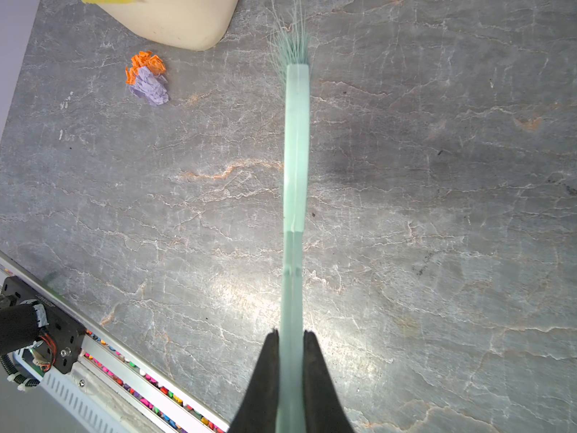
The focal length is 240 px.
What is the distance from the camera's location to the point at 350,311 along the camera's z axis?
264 millimetres

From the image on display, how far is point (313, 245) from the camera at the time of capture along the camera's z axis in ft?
0.91

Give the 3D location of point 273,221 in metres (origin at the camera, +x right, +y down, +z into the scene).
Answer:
(-0.018, 0.005, 0.294)

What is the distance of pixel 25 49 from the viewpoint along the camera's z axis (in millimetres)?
459

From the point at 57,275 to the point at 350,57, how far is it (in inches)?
21.16

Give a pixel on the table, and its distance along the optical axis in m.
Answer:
[463,224], 0.236 m

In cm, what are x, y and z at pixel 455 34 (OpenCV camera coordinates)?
(17.1, -17.5, 24.3)

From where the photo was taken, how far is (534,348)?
0.22m

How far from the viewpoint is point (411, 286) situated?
0.813 feet

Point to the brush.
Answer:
(296, 150)

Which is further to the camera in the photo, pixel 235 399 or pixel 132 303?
pixel 132 303

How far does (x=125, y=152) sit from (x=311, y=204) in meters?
0.30

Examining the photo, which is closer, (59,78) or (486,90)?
(486,90)

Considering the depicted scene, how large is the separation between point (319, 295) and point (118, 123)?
0.39 meters

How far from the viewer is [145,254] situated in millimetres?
350

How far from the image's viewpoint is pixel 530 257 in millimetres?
220

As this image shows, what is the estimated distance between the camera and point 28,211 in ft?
1.42

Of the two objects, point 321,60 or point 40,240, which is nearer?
point 321,60

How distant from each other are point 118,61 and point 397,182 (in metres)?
0.46
